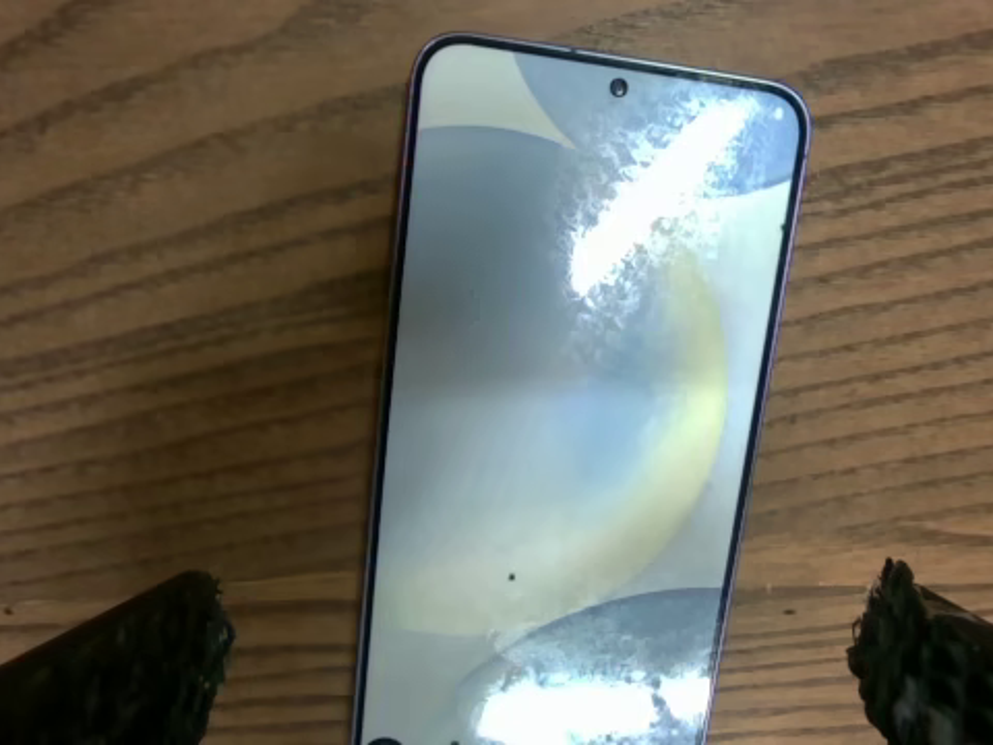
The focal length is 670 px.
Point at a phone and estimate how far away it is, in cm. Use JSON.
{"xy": [603, 168], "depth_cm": 13.0}
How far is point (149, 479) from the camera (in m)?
0.135
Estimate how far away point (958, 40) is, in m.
0.135
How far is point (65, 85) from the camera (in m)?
0.122
